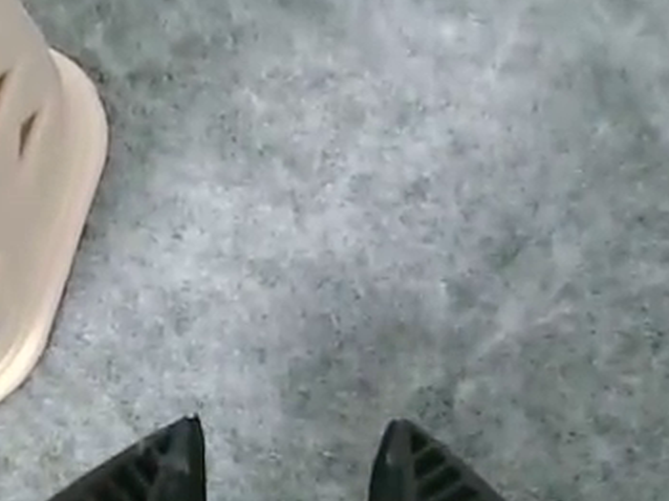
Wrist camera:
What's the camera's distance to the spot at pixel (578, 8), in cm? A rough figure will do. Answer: Approximately 17 cm.
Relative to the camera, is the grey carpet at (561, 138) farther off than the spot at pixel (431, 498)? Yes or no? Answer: yes
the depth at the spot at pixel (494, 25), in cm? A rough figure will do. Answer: 17 cm from the camera.
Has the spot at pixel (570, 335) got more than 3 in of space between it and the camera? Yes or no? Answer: yes
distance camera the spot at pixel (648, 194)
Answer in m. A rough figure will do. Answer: The spot at pixel (648, 194) sits about 0.16 m away.
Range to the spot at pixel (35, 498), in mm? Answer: Looks like 151 mm.
